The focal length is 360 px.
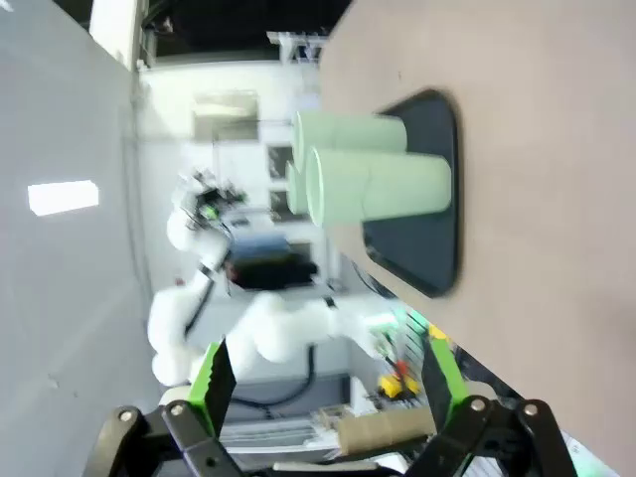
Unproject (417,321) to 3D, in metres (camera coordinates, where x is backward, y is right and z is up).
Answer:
(-0.864, 0.234, -0.182)

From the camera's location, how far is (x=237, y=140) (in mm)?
4081

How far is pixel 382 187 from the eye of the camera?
375mm

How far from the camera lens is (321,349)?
450.6 cm

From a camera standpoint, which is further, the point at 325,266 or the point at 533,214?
the point at 325,266

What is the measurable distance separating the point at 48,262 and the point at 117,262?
125.9 cm

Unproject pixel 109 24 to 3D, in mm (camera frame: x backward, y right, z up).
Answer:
(-3176, -2556, 2674)

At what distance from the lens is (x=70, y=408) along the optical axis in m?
2.068

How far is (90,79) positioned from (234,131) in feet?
5.974

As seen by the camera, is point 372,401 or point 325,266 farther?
point 325,266

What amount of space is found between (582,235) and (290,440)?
12.567 feet

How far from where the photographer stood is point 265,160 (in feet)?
13.699

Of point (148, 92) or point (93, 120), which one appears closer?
point (93, 120)

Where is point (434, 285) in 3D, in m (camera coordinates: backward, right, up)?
(-0.457, 0.145, -0.049)

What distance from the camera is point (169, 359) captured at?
97.7cm

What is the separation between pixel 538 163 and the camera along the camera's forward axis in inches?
10.31

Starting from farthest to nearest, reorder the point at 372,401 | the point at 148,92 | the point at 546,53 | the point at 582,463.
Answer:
the point at 148,92, the point at 372,401, the point at 582,463, the point at 546,53

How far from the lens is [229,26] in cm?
193.9

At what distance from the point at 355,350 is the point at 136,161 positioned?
3.523 m

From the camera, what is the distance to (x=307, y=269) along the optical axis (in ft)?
14.036

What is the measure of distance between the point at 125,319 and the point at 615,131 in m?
4.056

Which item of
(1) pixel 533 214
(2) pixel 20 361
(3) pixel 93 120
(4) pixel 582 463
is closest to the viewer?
(1) pixel 533 214

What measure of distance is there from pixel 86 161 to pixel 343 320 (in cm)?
300.3
